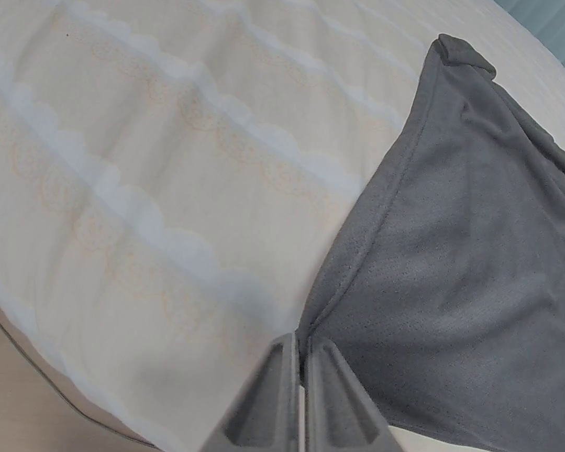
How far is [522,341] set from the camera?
0.13 metres

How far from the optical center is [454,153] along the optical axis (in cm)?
16.5

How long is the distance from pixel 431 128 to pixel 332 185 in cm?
9.4

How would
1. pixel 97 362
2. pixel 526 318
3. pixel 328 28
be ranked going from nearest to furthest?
pixel 97 362, pixel 526 318, pixel 328 28

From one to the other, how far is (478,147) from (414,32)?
0.18 m

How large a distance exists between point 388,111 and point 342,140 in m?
0.05

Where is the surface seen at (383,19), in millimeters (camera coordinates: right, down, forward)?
(108, -225, 236)

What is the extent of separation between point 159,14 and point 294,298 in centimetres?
21.0

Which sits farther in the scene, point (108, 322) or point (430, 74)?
point (430, 74)

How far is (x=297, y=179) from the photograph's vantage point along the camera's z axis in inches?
5.46

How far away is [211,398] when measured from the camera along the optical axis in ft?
0.32

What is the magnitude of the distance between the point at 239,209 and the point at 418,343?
10.6cm

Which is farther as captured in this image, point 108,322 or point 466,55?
point 466,55

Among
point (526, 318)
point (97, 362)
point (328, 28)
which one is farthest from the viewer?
point (328, 28)

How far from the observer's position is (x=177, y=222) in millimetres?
115

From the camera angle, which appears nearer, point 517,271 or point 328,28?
point 517,271

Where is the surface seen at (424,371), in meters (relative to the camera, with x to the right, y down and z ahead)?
(0.068, 0.072, 0.114)

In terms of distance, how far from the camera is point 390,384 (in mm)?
110

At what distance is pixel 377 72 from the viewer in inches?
7.54

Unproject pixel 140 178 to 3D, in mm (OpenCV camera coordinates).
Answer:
(-66, -21, 117)

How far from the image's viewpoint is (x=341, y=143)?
155 millimetres

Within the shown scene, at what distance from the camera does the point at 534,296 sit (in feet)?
0.47

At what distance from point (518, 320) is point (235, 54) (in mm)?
256
